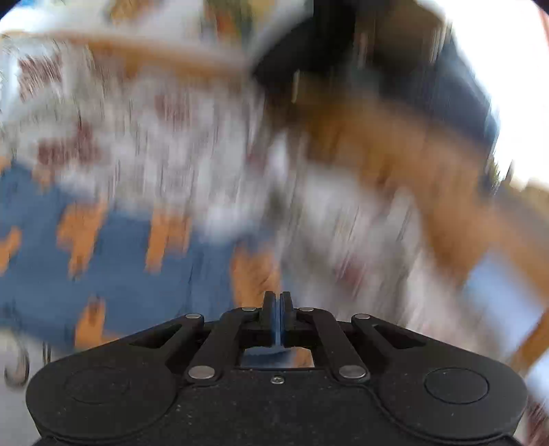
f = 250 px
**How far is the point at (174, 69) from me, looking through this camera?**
about 63.2 centimetres

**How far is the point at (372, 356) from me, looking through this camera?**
about 6.7 centimetres

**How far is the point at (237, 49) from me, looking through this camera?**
about 70.5 centimetres

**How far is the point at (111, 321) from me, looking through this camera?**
about 14.8 centimetres

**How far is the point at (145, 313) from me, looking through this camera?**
about 16.7 centimetres

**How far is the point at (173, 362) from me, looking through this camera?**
about 6.1 centimetres

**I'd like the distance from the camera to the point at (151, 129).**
about 43.8 centimetres

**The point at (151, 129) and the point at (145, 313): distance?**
about 41.5 centimetres

